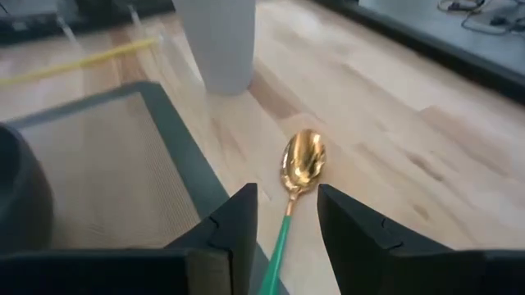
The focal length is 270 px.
Query: Starting above the spoon at <301, 165>, does the gripper need to move right in the image to reach the white cup at <217, 37>?
Result: no
Query: If the photo were rotated 90 degrees clockwise, which would be further left: the white cup at <217, 37> or the spoon at <301, 165>?
Result: the spoon
